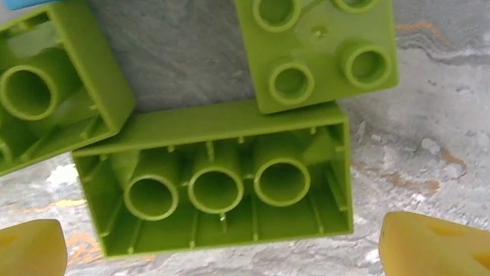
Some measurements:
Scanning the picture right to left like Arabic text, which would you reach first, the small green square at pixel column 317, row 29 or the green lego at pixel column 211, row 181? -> the small green square
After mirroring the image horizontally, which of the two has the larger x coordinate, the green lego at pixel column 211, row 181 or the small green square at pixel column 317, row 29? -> the green lego
